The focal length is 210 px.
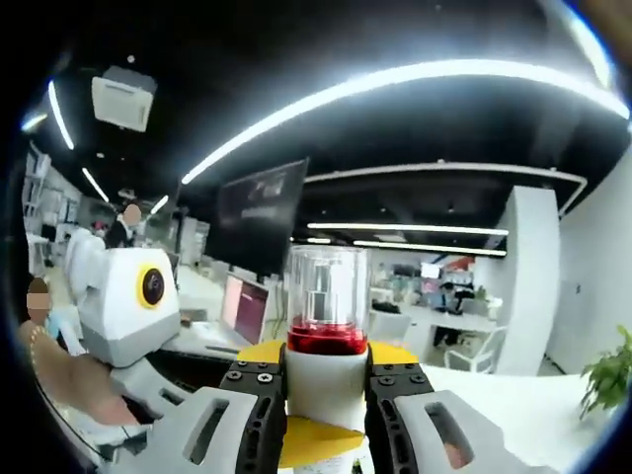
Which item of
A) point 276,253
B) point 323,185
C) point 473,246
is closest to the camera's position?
point 276,253

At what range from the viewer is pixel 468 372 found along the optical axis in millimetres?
779

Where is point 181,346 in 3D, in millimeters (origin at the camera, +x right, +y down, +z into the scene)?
(-108, 74, 112)

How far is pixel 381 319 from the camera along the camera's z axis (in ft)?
5.805

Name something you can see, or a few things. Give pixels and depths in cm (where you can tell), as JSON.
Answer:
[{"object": "dark monitor", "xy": [258, 215], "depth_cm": 65.7}, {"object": "leafy green plant", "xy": [607, 381]}]

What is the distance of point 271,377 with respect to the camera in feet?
0.220

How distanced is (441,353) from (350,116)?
3.797 meters

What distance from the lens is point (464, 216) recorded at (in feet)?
13.166

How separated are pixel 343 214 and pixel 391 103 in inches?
145.52

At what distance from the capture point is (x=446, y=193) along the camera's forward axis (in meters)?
3.269

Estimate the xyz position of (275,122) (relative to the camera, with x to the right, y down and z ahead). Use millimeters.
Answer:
(-552, -1286, 1860)

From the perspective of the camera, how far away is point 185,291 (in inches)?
64.27

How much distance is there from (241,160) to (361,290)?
380.8 cm

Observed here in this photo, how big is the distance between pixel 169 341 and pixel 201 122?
10.097ft

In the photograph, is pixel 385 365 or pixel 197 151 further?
pixel 197 151

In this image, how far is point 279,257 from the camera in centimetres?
54.2

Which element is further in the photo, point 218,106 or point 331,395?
point 218,106

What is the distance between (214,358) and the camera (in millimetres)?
122
